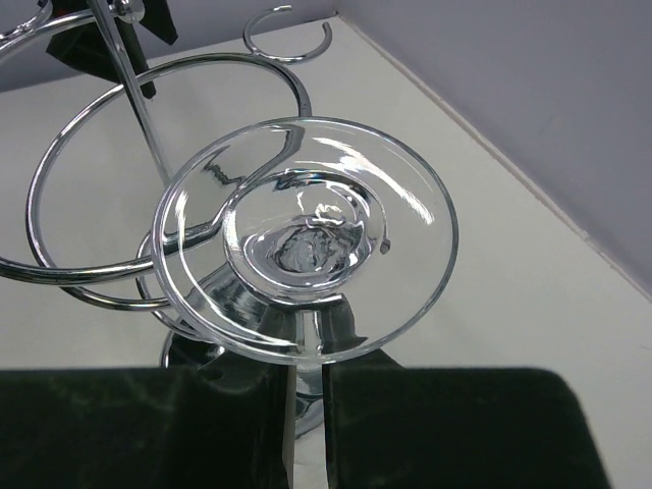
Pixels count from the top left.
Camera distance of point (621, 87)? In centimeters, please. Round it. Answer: 35 cm.
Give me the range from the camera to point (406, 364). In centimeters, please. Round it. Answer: 34 cm from the camera.
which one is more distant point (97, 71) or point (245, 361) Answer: My answer is point (97, 71).
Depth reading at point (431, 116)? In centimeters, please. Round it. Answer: Roughly 55 cm.
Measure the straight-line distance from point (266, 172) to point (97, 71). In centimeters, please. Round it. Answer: approx 30 cm
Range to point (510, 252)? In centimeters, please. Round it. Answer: The camera is 42 cm from point (510, 252).
